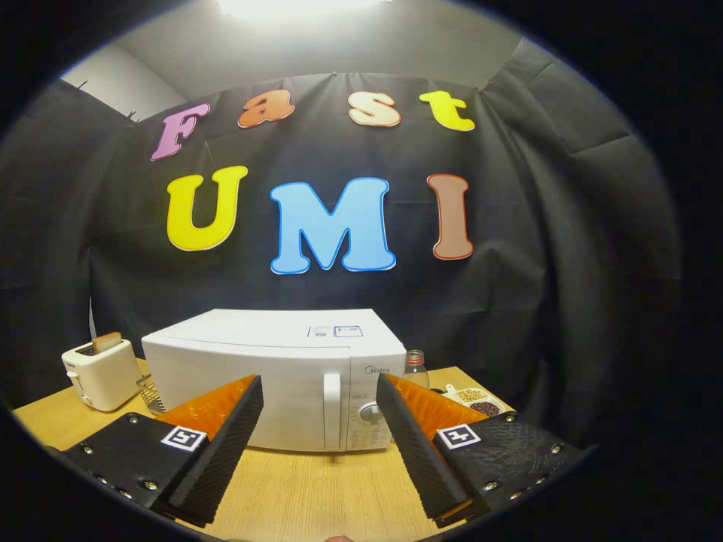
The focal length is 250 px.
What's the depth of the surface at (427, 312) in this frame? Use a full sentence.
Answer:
In this image, the depth of the surface at (427, 312) is roughly 67.0 cm.
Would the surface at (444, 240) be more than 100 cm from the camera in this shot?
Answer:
No
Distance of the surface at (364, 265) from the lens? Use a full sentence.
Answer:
The camera sees the surface at (364, 265) at a depth of 66.6 cm.
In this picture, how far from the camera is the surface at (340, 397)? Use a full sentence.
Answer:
The camera sees the surface at (340, 397) at a depth of 25.6 cm.
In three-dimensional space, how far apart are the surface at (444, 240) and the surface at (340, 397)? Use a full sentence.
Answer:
The distance separating the surface at (444, 240) and the surface at (340, 397) is roughly 56.6 cm.
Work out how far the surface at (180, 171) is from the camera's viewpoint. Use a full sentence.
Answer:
From the lens, the surface at (180, 171) is about 64.1 cm away.
